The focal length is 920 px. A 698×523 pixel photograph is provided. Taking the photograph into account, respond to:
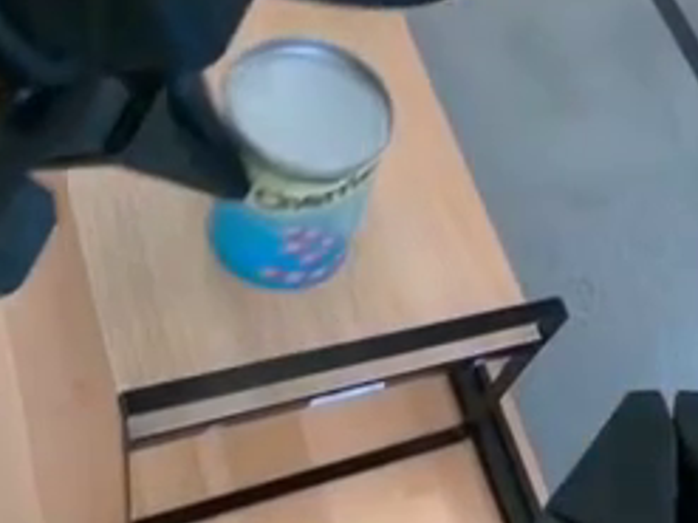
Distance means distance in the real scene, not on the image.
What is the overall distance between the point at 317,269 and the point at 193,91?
12.0 centimetres

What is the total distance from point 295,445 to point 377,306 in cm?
14.9

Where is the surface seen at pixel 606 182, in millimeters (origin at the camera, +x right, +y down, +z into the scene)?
(541, -169, 1861)

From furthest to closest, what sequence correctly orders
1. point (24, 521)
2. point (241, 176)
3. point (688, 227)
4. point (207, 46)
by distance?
point (688, 227), point (24, 521), point (241, 176), point (207, 46)

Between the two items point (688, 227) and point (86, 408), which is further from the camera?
point (688, 227)

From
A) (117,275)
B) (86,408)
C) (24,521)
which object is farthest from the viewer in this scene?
(86,408)

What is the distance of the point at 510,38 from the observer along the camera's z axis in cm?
202.8

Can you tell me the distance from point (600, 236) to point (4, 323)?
1.398 m

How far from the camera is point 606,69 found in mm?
2041

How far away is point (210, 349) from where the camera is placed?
424mm

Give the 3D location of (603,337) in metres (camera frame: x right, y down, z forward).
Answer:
(0.478, 0.144, 1.659)

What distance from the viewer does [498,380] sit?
1.717 feet

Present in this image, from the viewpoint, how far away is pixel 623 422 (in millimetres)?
93

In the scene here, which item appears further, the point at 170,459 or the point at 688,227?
the point at 688,227

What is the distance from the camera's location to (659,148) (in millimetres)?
1949

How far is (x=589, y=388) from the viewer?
5.240ft

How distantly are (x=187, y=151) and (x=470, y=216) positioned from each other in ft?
0.613

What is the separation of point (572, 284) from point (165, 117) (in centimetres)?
146.7

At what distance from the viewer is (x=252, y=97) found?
1.226 feet

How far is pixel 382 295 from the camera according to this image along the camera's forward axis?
0.453 m

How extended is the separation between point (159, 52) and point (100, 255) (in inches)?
6.77

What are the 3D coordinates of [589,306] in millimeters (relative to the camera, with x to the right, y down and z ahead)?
(459, 86, 1692)

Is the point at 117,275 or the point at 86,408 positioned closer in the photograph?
the point at 117,275
